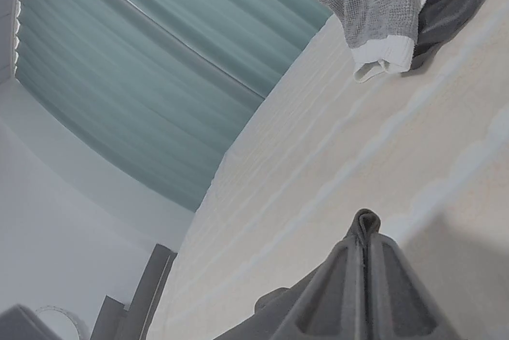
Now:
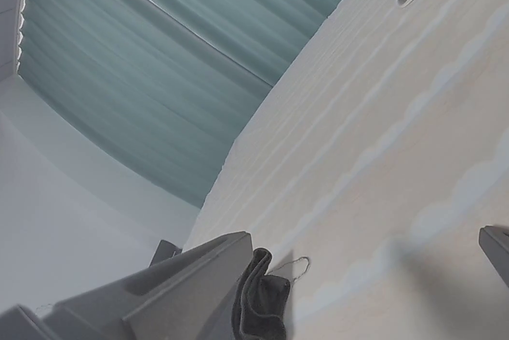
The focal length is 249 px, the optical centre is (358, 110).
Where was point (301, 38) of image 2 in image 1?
[291, 53]
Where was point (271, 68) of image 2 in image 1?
[264, 80]
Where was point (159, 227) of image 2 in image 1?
[156, 231]
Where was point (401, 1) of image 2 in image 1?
[359, 76]
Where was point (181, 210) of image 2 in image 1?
[179, 215]
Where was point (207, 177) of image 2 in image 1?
[203, 184]
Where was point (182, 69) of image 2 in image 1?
[176, 79]
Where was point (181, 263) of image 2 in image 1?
on the gripper
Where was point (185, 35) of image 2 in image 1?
[177, 46]
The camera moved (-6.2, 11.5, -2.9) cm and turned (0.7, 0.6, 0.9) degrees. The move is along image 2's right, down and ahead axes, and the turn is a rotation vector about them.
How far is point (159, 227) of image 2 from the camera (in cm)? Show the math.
Same point in image 1: (156, 231)
Lens distortion: too large to triangulate
Estimated depth: about 177.1 cm
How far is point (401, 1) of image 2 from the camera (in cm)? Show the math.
Same point in image 1: (359, 76)
Lens distortion: too large to triangulate
Estimated depth: about 33.4 cm
